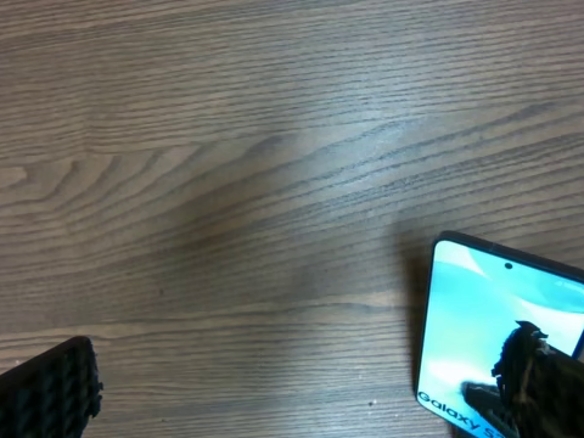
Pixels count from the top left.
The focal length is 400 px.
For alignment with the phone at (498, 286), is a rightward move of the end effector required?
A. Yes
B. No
A.
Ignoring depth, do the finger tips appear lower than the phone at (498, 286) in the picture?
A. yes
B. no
A.
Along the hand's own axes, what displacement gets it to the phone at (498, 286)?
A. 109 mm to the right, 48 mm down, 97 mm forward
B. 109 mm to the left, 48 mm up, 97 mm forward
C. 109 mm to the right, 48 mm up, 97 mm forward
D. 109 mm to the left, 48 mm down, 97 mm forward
A.
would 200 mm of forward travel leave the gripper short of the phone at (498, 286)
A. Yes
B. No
B.
